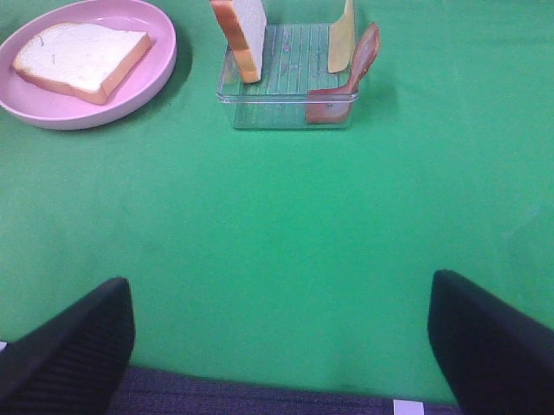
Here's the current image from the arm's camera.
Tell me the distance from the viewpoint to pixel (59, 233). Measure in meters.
0.387

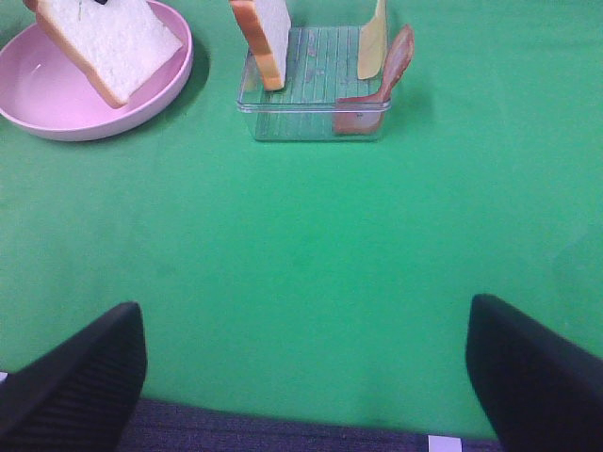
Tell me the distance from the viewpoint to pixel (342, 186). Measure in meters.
0.401

